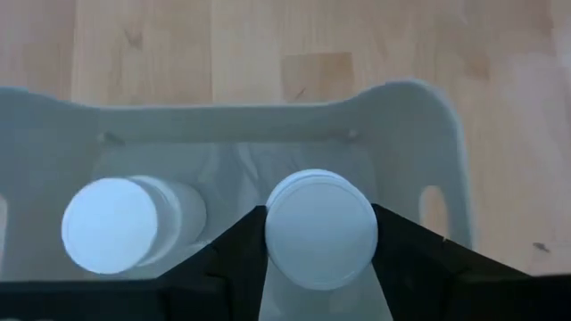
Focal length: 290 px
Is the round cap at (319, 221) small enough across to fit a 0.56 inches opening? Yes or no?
No
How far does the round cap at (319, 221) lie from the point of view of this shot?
~90 millimeters
